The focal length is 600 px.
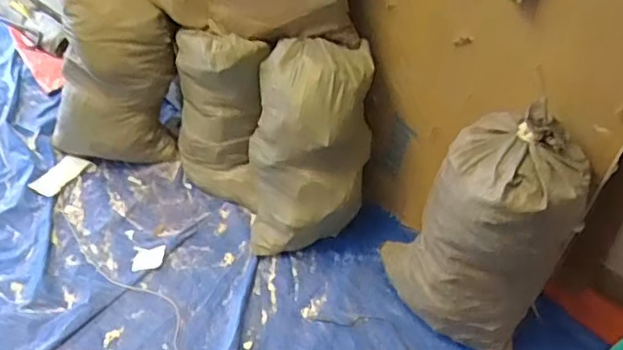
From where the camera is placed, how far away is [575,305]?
1.681m

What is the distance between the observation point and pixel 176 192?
194.8cm

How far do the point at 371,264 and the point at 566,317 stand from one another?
55.1 centimetres

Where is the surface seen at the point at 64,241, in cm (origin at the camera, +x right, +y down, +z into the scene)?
(-76.4, 20.7, 184.5)

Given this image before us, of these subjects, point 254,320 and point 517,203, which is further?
point 254,320

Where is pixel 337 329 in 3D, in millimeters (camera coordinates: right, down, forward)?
(69, 423, 1654)

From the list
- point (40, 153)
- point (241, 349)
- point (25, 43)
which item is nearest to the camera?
point (241, 349)

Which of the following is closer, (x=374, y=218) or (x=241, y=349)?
(x=241, y=349)

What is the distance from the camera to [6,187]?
1.994 meters

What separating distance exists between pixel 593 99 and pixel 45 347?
1.505 m

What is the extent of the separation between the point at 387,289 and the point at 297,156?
473 millimetres

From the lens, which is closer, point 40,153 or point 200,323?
point 200,323

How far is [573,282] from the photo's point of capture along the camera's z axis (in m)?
1.656

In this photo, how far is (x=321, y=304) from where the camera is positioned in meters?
1.692

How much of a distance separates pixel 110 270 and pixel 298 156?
26.20 inches

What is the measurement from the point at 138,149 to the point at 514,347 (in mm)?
1315

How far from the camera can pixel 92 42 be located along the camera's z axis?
1813mm

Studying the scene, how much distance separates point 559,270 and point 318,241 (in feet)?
2.176

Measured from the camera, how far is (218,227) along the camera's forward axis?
1.877m

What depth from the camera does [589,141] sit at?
141.3 centimetres

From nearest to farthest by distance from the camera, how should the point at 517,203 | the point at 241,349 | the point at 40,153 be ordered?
1. the point at 517,203
2. the point at 241,349
3. the point at 40,153

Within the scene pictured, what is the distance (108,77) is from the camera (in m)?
1.849

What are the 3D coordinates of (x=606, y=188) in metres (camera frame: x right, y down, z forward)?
(0.711, 0.034, 1.484)
